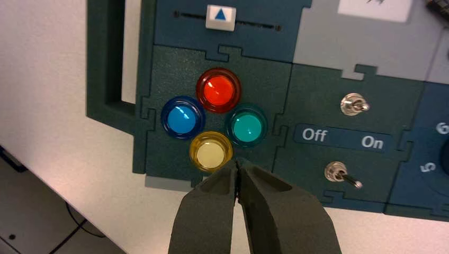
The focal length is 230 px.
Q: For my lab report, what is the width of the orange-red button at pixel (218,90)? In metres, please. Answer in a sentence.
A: In reality, the orange-red button at pixel (218,90) is 0.032 m wide.
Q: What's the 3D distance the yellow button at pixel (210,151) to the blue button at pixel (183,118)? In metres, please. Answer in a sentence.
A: The blue button at pixel (183,118) lies at a distance from the yellow button at pixel (210,151) of about 0.031 m.
